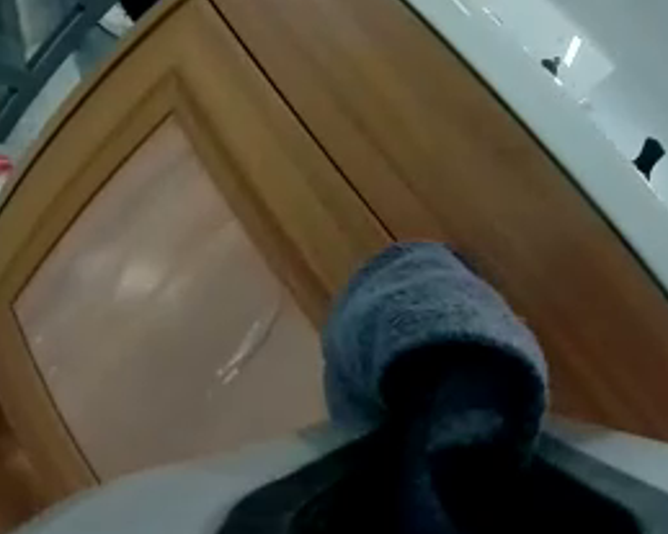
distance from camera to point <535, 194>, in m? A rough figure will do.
~0.14 meters

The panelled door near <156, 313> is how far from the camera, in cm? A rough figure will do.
~21 centimeters

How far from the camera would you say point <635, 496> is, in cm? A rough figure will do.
~5 centimeters

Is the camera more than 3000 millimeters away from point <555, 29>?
yes

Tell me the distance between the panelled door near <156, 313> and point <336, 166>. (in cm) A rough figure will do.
~12 centimeters

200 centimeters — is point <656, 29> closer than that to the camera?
no

